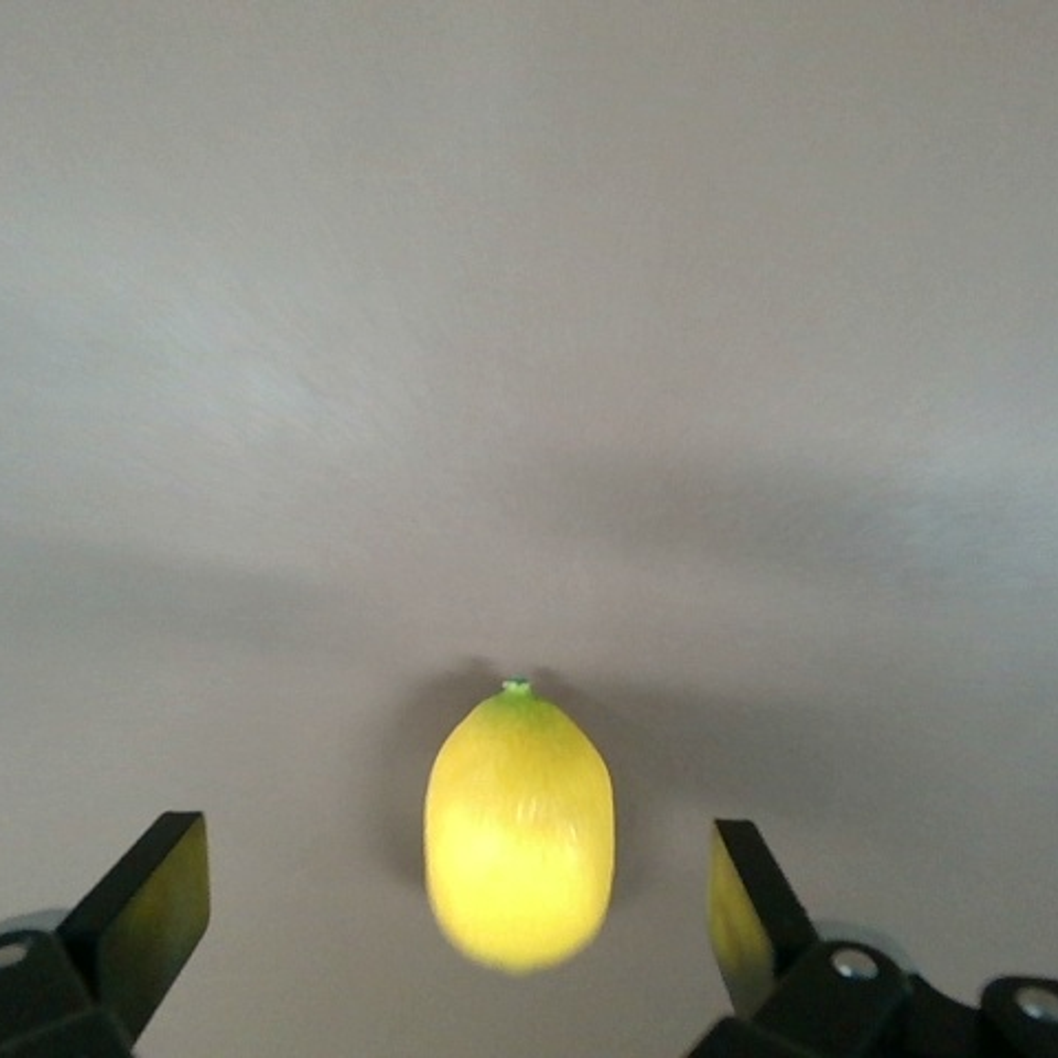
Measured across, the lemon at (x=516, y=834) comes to 0.061 metres.
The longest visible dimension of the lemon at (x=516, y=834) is 0.091 metres.
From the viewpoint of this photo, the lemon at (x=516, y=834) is 0.259 metres away.
